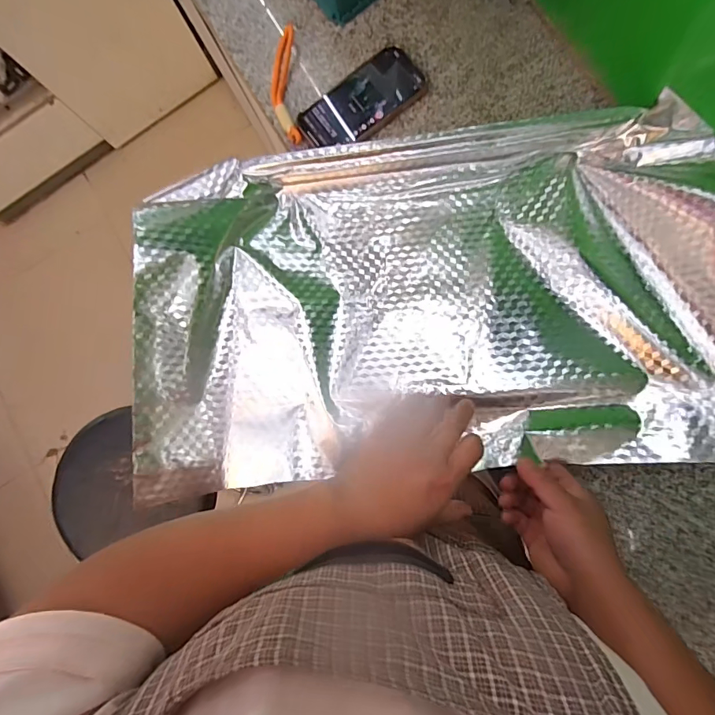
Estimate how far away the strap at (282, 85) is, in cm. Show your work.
Opposite edges: (285, 26), (295, 145)
Physical size ~ 14.2 cm
Size in pixels = sqrt((295 - 285)**2 + (145 - 26)**2) = 119 px
Focal length ~ 440 px
Depth = focal length * physical size / size in pixels = 440 * 14.2 / 119 = 52.5 cm
